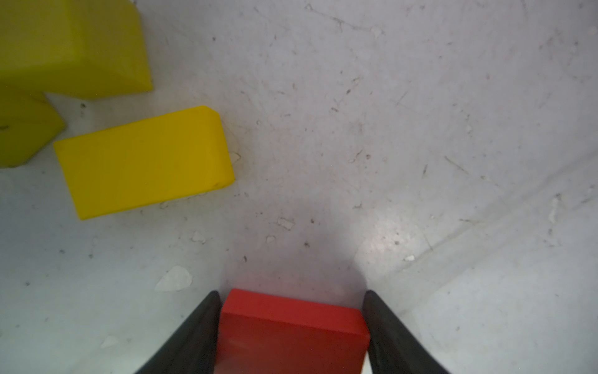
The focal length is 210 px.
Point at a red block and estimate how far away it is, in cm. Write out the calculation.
Position in the image: (268, 334)
Edges: (218, 330), (368, 344)
Apparent size = √((368 − 218)² + (344 − 330)²) = 151 px
Physical size ≈ 5.9 cm
Depth = focal length × physical size / apparent size = 210 × 5.9 / 151 = 8.2 cm
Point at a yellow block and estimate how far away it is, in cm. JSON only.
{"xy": [154, 160], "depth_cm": 7.5}
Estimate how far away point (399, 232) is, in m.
0.093
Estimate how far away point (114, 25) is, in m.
0.068
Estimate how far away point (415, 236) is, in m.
0.093
